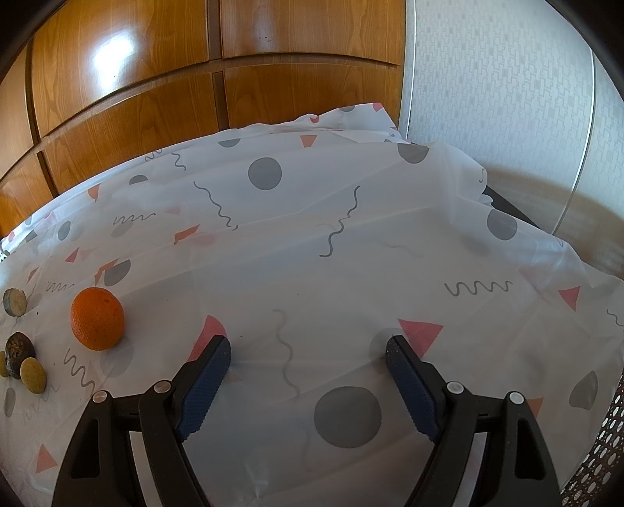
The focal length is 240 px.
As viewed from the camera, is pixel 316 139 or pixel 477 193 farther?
pixel 316 139

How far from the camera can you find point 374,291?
143 millimetres

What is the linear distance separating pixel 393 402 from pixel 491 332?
0.083 meters

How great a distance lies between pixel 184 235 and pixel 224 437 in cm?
16.6

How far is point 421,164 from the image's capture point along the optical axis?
184 millimetres

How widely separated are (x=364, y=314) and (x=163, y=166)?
296 mm

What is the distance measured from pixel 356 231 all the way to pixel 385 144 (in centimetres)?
9.1

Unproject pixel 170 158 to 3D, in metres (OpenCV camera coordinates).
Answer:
(-0.177, -0.147, 0.250)

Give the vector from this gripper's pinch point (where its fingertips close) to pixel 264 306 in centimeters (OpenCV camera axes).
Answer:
(-2.6, -1.6, 0.8)

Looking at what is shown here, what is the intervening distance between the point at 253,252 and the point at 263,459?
0.431 ft

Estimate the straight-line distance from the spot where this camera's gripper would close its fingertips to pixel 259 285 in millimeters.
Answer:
45

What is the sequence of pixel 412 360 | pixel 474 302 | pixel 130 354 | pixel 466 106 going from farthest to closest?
pixel 466 106 > pixel 474 302 > pixel 130 354 > pixel 412 360

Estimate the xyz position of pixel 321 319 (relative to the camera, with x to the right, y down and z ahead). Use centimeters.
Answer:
(0.8, 2.6, 13.0)

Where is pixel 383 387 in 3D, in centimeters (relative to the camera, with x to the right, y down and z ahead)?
(3.7, 5.5, 10.1)

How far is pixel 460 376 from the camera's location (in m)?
0.099

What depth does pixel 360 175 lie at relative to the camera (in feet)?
0.639

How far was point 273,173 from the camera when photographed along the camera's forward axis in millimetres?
201

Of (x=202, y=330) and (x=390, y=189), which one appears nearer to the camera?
(x=202, y=330)

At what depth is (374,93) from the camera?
0.392 meters

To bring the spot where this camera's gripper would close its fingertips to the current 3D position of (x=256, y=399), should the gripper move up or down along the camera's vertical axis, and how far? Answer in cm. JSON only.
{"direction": "down", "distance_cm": 2.3}

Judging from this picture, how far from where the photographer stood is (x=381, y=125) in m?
0.321

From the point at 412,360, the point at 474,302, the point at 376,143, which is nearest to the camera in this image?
the point at 412,360

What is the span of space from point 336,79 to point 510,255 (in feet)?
1.392

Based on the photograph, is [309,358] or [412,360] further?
[309,358]

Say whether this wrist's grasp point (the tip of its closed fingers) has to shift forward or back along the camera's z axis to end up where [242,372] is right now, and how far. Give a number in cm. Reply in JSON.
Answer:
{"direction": "back", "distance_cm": 2.1}

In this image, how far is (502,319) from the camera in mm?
120

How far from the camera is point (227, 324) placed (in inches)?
5.05
